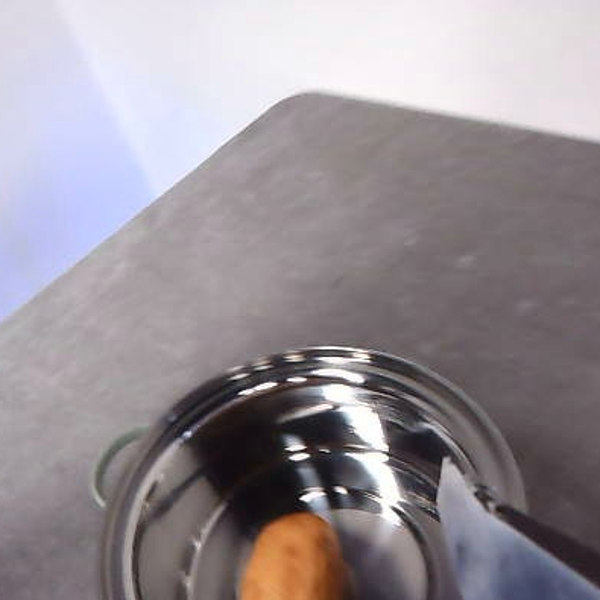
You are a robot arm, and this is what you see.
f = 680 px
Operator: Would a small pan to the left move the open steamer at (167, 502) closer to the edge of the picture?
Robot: no
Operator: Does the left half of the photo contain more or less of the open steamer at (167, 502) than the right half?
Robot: more
